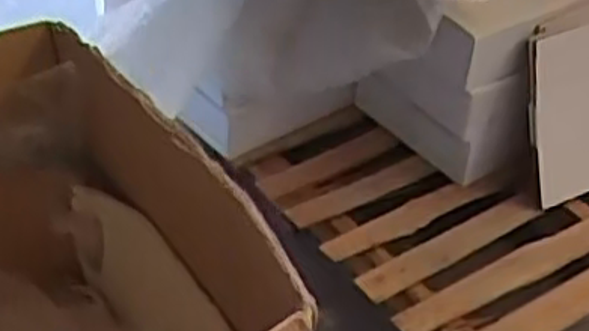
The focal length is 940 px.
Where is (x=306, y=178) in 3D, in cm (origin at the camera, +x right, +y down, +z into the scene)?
(2.1, 2.3, 169.7)

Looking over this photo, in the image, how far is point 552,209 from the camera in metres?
1.63

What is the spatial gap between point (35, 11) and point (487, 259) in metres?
1.37

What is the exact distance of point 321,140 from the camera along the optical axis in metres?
1.72

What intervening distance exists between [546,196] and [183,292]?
1.24m

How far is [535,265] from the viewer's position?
1.56 metres

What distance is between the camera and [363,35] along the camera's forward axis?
4.757ft

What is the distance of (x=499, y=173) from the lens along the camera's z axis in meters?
1.66

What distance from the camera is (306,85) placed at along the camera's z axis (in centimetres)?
157.5

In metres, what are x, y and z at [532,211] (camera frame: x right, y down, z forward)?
(0.402, 0.077, 1.617)

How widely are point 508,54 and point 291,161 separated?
43.3cm

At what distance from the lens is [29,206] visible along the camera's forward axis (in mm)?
548

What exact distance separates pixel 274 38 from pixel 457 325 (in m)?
0.53

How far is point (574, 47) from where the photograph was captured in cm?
155.3

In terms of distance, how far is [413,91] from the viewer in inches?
61.60

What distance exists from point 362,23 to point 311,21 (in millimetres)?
78

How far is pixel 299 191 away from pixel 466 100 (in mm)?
337

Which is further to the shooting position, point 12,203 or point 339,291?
point 339,291

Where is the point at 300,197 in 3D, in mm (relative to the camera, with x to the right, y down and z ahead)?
(10, 57, 1676)
